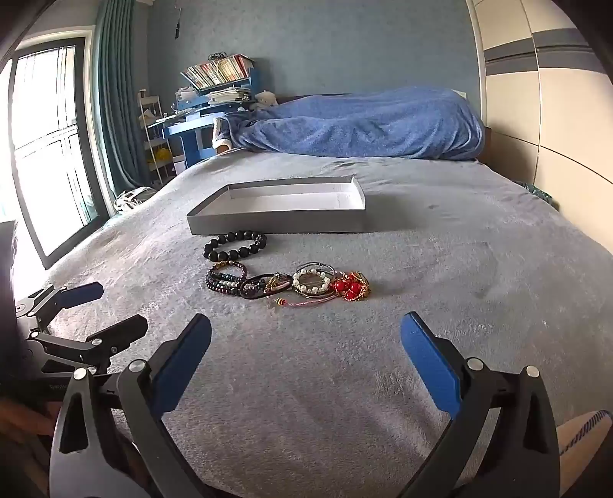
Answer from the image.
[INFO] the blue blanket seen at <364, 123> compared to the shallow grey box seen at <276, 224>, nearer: shallow grey box
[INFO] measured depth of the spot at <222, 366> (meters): 0.168
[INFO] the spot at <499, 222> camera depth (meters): 0.343
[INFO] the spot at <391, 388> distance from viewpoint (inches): 5.6
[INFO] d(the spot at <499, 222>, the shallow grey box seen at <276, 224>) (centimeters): 42.6
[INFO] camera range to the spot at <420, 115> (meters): 0.874
